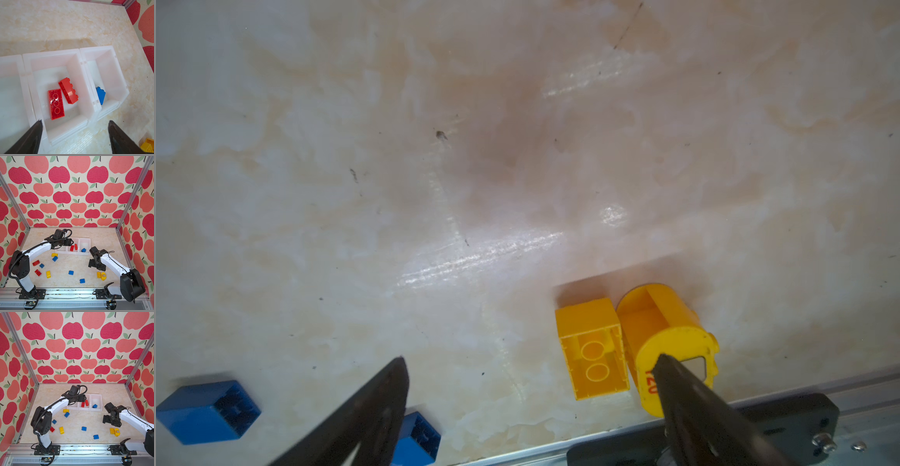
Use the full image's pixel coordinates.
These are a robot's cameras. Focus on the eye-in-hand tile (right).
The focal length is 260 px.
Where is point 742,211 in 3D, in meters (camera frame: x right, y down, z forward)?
(0.109, -0.006, 0.134)

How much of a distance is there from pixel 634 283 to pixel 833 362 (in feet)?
0.53

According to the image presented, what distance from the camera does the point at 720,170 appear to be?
12.6 centimetres

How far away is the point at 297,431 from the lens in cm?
19.0

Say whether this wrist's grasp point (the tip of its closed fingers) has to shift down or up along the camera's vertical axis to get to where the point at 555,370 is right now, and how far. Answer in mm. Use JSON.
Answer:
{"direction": "down", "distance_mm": 41}

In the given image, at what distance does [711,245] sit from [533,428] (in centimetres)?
17.3

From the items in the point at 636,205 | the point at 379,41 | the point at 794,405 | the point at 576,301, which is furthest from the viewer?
the point at 794,405

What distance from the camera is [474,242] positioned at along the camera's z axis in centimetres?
13.7

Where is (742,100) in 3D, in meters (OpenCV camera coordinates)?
(0.093, -0.050, 0.114)

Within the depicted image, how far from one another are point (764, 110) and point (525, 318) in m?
0.15

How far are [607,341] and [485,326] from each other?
0.07 meters

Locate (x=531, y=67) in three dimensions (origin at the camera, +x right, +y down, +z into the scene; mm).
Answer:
(0, -60, 107)

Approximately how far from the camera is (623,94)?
0.368 feet

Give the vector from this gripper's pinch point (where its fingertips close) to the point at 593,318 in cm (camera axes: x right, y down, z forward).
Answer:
(3.4, -0.4, 4.3)

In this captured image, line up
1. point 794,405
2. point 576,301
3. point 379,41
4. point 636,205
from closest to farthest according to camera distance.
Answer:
1. point 379,41
2. point 636,205
3. point 576,301
4. point 794,405

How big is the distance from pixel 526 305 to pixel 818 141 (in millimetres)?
163

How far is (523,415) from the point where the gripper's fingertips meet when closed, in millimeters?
126

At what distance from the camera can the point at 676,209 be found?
133mm

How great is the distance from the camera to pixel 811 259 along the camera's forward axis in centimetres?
14.7

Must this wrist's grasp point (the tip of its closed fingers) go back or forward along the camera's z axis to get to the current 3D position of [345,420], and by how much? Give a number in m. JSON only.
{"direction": "back", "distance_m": 0.027}

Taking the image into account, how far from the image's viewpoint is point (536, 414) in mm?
191

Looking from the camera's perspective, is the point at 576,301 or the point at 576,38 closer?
the point at 576,38

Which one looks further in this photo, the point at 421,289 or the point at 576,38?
the point at 421,289

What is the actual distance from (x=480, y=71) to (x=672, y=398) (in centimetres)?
13.1

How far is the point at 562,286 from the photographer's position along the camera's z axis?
14.9cm

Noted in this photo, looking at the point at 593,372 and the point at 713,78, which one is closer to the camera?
the point at 713,78

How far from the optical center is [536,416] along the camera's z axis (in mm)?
192
